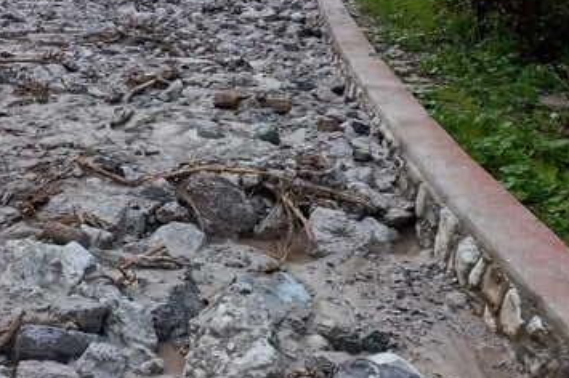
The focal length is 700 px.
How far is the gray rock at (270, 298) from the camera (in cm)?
313.5
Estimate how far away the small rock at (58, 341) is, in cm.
260.5
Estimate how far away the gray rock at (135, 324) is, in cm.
284.2
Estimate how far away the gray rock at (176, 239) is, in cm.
363.1
